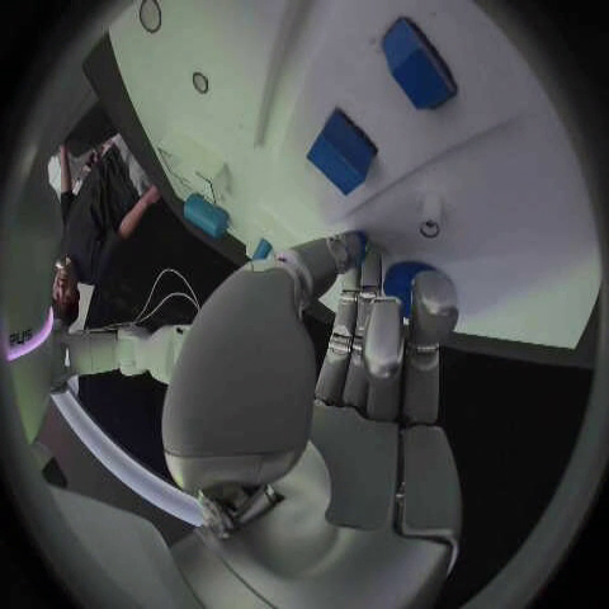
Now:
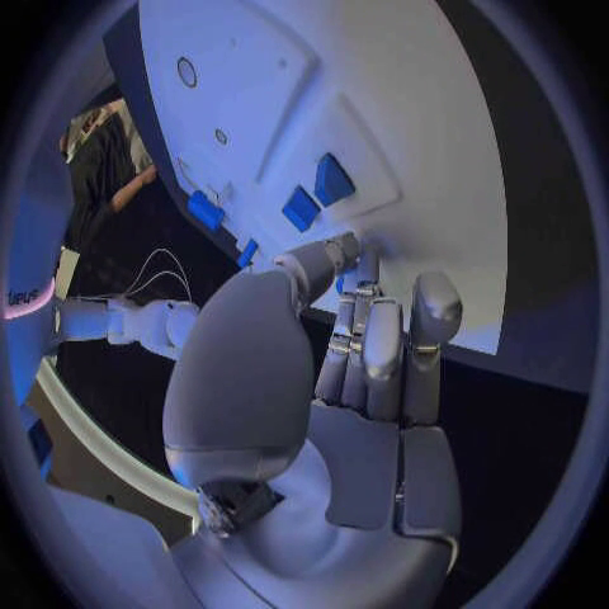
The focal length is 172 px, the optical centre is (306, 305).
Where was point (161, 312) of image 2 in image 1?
[170, 338]
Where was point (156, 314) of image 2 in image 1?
[165, 340]
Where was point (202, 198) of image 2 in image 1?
[198, 199]
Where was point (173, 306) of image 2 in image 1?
[182, 331]
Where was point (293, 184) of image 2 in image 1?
[321, 122]
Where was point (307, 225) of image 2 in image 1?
[358, 177]
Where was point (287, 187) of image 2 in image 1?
[309, 132]
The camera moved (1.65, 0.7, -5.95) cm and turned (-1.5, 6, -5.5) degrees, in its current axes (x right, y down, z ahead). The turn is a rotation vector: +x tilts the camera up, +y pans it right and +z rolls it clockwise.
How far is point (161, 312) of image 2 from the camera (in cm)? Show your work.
In image 1: (170, 338)
Lens distortion: too large to triangulate
Depth by eye ≈ 33.4 cm
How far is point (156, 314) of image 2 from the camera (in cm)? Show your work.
In image 1: (165, 340)
Lens distortion: too large to triangulate
Depth by eye ≈ 32.8 cm
